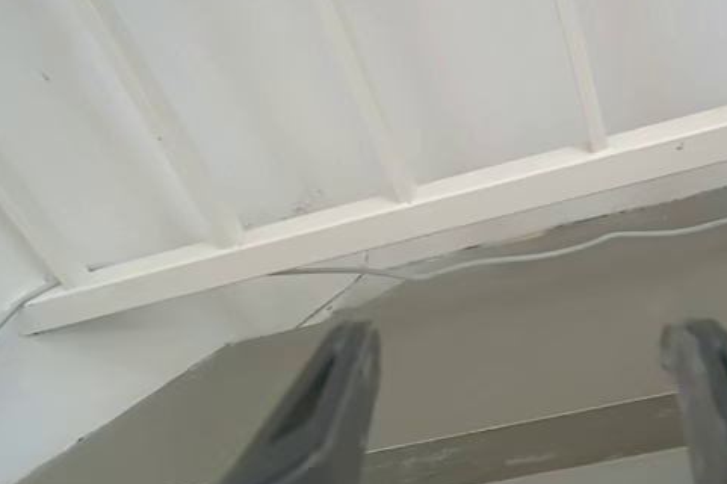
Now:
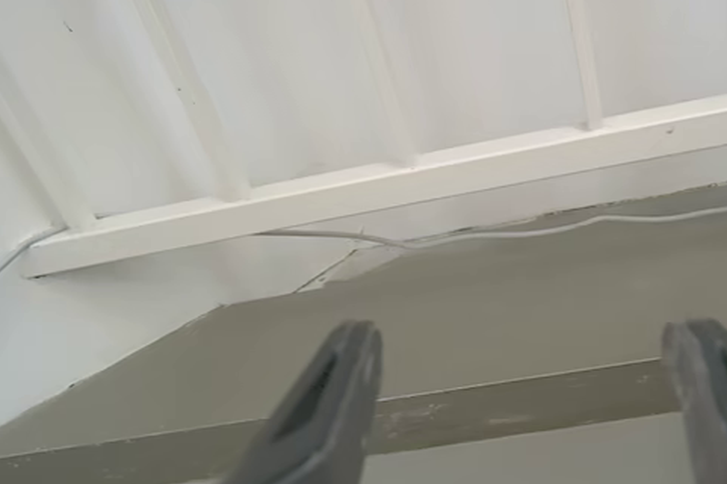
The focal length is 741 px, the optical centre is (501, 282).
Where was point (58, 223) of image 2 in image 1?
[50, 278]
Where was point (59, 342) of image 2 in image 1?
[64, 396]
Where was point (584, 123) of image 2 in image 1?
[587, 144]
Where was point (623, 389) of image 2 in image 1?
[644, 424]
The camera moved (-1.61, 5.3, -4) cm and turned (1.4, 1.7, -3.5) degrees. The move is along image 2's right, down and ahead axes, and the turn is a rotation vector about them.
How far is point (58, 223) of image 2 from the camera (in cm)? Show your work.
Match in image 1: (50, 278)
Lens distortion: small
Without the rotation = (50, 278) rotated by (-1.4, -1.7, 3.5) degrees = (20, 267)
Disparity in y = 267 - 223 = 44 px
Pixels from centre = 267 - 282 = -15 px
Depth = (focal length × move down - pixels from centre × move ahead) / disparity = (741 × 5.3 - (-15) × (-4)) / 44 = (3927.3 - 60) / 44 = 3867.3 / 44 = 87.9 cm
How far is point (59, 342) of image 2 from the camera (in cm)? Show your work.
Match in image 1: (64, 396)
Lens distortion: small
Without the rotation = (64, 396) rotated by (-1.4, -1.7, 3.5) degrees = (25, 389)
Disparity in y = 389 - 342 = 47 px
Pixels from centre = 389 - 282 = 107 px
Depth = (focal length × move down - pixels from centre × move ahead) / disparity = (741 × 5.3 - 107 × (-4)) / 47 = (3927.3 - (-428)) / 47 = 4355.3 / 47 = 92.7 cm
